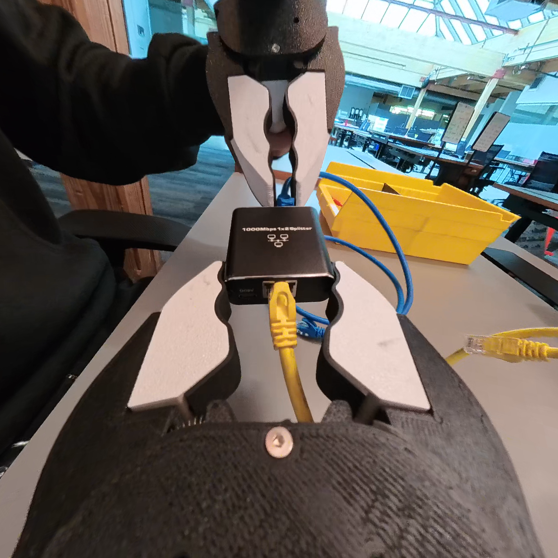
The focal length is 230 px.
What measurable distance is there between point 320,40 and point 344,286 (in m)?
0.164

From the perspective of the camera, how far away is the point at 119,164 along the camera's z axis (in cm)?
30.7

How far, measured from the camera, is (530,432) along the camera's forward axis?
0.628 feet

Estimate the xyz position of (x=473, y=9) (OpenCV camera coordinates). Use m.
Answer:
(3.667, -5.074, 4.411)

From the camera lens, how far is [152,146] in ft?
0.927

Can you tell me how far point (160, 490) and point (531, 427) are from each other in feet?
0.951

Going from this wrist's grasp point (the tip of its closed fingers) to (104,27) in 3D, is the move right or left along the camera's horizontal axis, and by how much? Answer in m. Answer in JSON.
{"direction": "left", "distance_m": 0.413}

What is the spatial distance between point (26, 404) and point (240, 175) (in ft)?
2.153

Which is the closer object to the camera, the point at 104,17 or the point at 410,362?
the point at 410,362

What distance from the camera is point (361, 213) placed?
0.377 m

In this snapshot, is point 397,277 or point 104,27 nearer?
point 397,277

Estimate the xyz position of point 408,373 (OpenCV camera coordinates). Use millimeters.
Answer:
(38, 27, 68)

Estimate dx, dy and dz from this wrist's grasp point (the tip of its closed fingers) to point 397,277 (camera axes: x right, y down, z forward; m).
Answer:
(0.183, 0.005, 0.216)

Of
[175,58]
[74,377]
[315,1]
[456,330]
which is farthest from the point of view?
[456,330]

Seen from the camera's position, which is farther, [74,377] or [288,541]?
[74,377]

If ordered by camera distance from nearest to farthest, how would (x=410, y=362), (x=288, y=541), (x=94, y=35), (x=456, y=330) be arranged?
1. (x=288, y=541)
2. (x=410, y=362)
3. (x=456, y=330)
4. (x=94, y=35)

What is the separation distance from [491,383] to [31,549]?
0.313 m

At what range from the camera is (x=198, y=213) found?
2.214 m

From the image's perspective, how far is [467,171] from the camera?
9.654ft

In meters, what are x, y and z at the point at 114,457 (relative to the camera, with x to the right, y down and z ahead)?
(-0.036, 0.039, 0.051)

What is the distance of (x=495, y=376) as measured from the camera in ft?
0.768

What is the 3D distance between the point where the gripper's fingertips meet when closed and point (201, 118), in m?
0.216

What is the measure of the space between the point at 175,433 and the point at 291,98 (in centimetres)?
18.8

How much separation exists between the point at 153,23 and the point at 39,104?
5.871 m

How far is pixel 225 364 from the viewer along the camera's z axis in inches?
2.78

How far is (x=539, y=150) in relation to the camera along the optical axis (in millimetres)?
4631

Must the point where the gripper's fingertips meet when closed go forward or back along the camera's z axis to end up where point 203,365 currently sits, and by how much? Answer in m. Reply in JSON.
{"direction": "back", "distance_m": 0.074}
